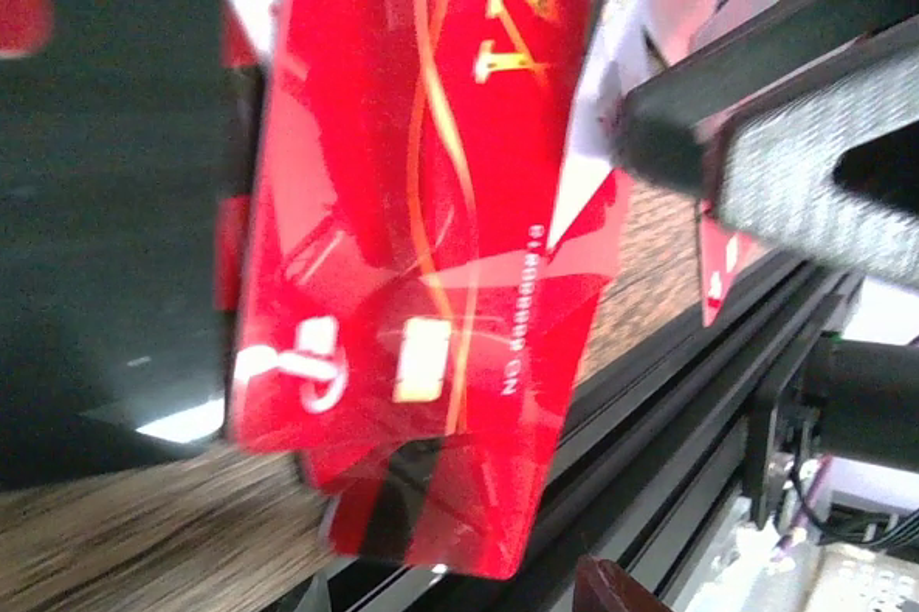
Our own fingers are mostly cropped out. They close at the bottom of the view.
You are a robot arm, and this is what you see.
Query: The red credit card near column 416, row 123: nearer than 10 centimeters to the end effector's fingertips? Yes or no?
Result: Yes
